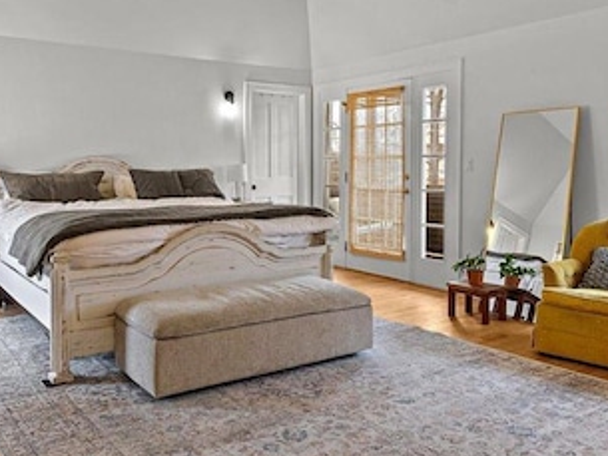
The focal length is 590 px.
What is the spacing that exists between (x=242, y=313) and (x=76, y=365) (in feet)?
3.57

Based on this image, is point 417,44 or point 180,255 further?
point 417,44

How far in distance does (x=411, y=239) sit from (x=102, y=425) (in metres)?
4.05

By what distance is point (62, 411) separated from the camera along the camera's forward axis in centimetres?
279

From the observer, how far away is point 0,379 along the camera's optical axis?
10.3 feet

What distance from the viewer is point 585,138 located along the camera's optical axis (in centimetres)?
476

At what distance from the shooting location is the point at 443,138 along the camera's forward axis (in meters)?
5.80

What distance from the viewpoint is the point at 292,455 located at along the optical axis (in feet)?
8.20

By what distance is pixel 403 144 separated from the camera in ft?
20.1

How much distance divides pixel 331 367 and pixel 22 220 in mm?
2279

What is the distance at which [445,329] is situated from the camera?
4514 millimetres

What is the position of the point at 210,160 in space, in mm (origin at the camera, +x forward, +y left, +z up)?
(6359, 1046, 753)

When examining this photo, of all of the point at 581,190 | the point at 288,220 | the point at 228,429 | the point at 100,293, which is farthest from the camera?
the point at 581,190

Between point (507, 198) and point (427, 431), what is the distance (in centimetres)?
291

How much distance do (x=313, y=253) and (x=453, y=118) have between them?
91.6 inches

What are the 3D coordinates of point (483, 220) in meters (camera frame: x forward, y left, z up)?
(5.52, -1.55, 0.10)

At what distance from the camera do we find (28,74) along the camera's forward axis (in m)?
5.02

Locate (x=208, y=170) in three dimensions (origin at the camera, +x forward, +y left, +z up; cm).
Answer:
(601, 101, 61)

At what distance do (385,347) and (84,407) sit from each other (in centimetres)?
192

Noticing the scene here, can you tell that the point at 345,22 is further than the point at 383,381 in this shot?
Yes

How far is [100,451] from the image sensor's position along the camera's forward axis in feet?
8.03

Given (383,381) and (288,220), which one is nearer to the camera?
(383,381)

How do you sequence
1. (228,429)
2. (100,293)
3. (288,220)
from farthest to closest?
(288,220), (100,293), (228,429)
